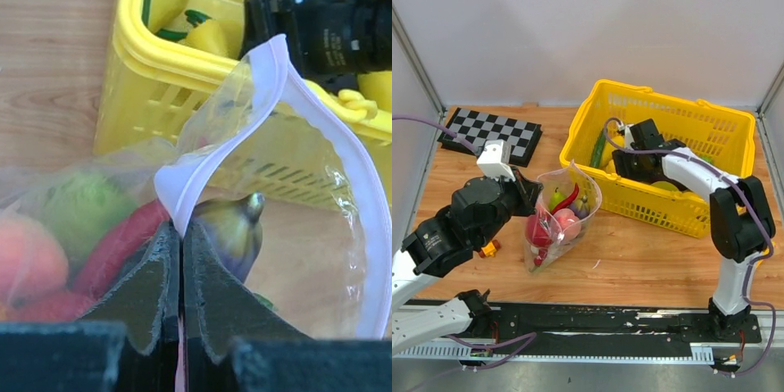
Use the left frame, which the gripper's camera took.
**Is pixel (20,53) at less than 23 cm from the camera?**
no

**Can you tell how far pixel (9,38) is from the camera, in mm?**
approximately 477 mm

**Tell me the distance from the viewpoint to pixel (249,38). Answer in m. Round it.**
approximately 0.39 m

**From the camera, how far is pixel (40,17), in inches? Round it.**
approximately 20 in

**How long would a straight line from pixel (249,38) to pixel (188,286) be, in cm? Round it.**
approximately 33 cm

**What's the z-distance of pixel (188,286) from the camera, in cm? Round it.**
approximately 10 cm

